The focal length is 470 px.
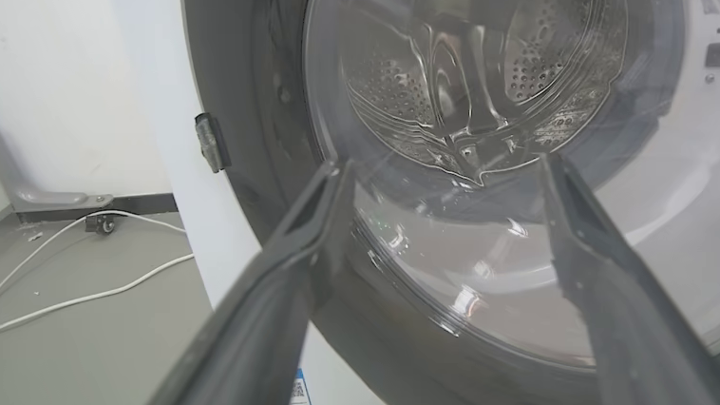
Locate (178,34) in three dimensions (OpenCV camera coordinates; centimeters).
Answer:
(-14.1, -13.2, 38.3)

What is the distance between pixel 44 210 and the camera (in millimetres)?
1218

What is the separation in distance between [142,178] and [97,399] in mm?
525

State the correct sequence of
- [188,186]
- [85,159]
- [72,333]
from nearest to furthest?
[188,186] < [72,333] < [85,159]

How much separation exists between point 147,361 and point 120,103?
546 mm

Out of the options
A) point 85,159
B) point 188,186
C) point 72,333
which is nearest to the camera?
point 188,186

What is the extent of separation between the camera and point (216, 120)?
390 millimetres

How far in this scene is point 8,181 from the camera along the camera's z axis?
1192 millimetres

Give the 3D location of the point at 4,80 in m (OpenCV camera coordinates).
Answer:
(-0.736, -0.259, 1.078)

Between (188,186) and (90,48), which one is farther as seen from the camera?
(90,48)

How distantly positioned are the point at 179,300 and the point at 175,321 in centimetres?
5.5

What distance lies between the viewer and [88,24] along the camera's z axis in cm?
99.0

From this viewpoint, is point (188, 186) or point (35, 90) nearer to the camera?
point (188, 186)

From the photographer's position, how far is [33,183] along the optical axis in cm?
122.2

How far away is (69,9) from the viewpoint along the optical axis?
977mm

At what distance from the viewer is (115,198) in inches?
48.16

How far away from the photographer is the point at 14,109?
1117 mm

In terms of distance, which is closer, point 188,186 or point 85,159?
point 188,186

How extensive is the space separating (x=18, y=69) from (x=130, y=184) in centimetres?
32.2

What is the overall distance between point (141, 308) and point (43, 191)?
469mm

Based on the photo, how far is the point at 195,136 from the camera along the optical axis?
1.416 ft

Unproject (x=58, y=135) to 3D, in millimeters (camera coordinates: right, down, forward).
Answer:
(-655, -152, 1141)

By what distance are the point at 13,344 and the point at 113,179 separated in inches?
15.42
